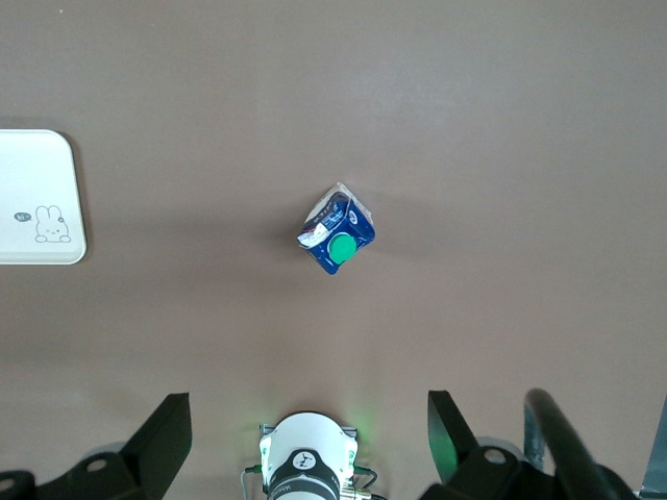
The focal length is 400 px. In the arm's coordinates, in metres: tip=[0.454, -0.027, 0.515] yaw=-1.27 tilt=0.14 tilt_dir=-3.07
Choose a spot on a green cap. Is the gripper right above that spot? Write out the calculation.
Green cap: pixel (341, 245)
Where the gripper would land: (332, 233)
Gap right in the image ≈ 0.010 m
Gap up in the image ≈ -0.014 m
Image right, in the arm's axes = (cos(yaw), sin(yaw)) = (cos(-1.27), sin(-1.27)) = (0.296, -0.955)
Image up, in the arm's axes = (-sin(yaw), cos(yaw)) = (0.955, 0.296)
Move = gap right × image right + gap up × image up = 0.010 × (0.296, -0.955) + (-0.014) × (0.955, 0.296) = (-0.010, -0.014) m
Target = tip + move = (0.454, -0.027) + (-0.010, -0.014) = (0.444, -0.041) m
Length of the move = √((-0.010)² + (-0.014)²) = 0.017 m
Lined up (within 0.02 m)? 0.017 < 0.02, so yes
